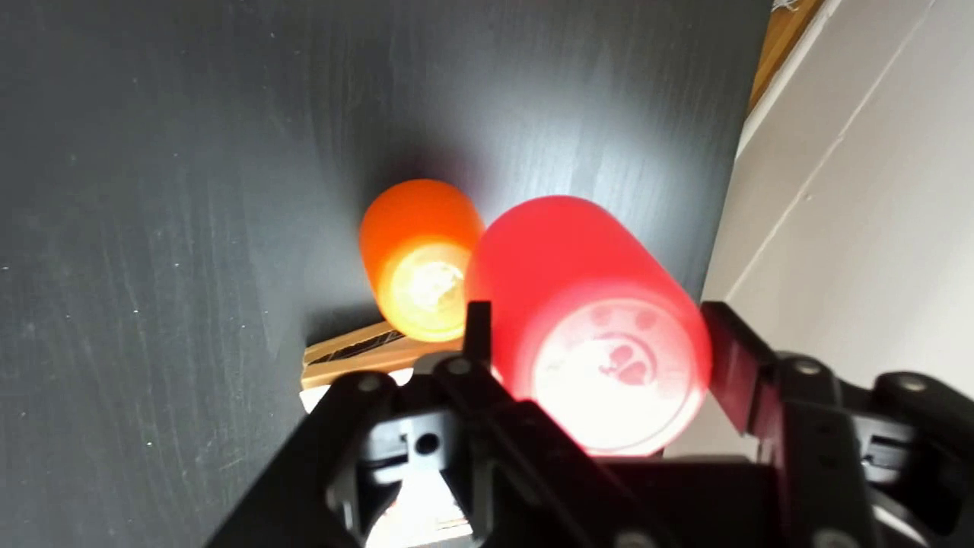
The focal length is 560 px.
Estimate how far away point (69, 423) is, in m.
0.329
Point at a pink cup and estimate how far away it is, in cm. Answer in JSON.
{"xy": [566, 256], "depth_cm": 16.2}
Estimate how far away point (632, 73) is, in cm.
32.9
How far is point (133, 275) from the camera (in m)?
0.310
